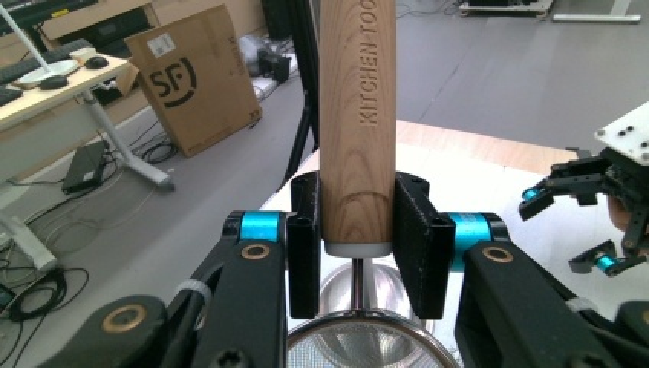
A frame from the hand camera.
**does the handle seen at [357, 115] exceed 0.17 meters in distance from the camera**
no

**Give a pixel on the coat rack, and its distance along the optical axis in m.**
This photo doesn't show any coat rack.

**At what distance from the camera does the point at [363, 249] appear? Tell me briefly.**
The depth at the point at [363, 249] is 0.09 meters.

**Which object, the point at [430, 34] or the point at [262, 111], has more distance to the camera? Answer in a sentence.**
When the point at [430, 34] and the point at [262, 111] are compared by camera distance, the farther is the point at [430, 34].

